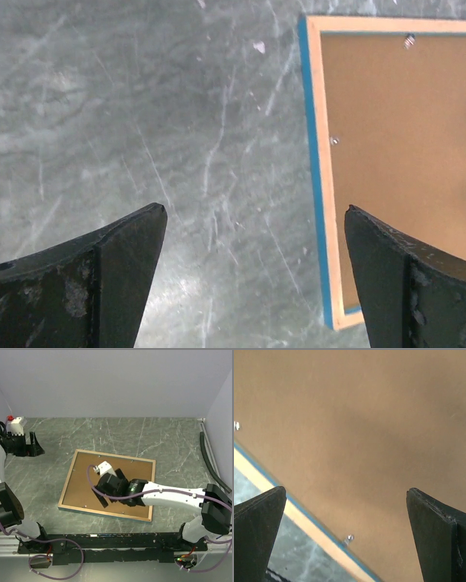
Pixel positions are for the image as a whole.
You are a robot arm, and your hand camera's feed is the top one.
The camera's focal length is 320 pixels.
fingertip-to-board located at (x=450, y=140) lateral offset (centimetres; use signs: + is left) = -23.4
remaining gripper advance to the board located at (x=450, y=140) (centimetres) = 20.4
